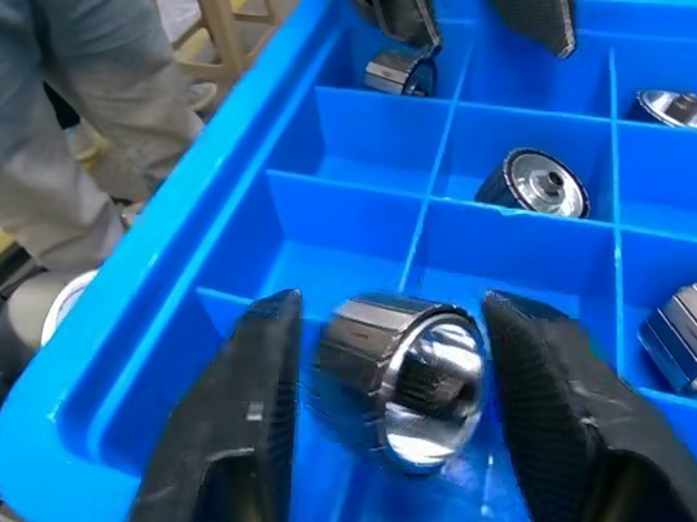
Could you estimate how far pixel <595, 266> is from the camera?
15.0 cm
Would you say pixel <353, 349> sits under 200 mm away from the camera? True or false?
True
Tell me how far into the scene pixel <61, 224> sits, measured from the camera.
79.7 cm
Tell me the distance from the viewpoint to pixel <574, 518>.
6.4 cm
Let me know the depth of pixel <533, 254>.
15.4 cm
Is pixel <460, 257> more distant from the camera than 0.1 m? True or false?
True
